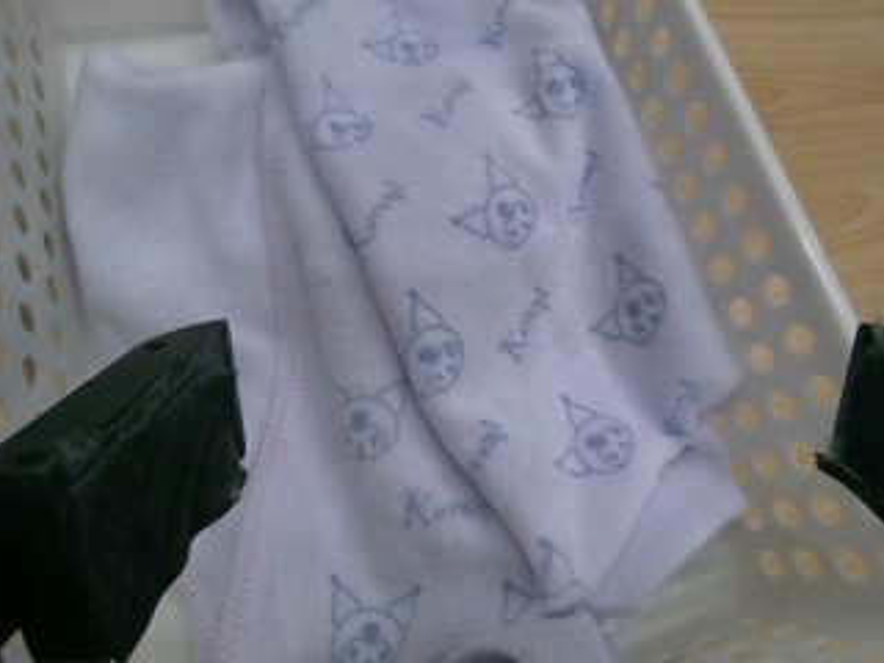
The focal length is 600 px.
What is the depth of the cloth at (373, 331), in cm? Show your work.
Physical span ≈ 19.6 cm
Edge pixels: (87, 331), (722, 331)
Apparent span = 722 - 87 = 635 px
Depth = focal length * physical span / apparent span = 600 * 19.6 / 635 = 18.5 cm
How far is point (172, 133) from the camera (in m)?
0.188
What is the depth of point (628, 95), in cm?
21.4
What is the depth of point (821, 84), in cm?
30.2
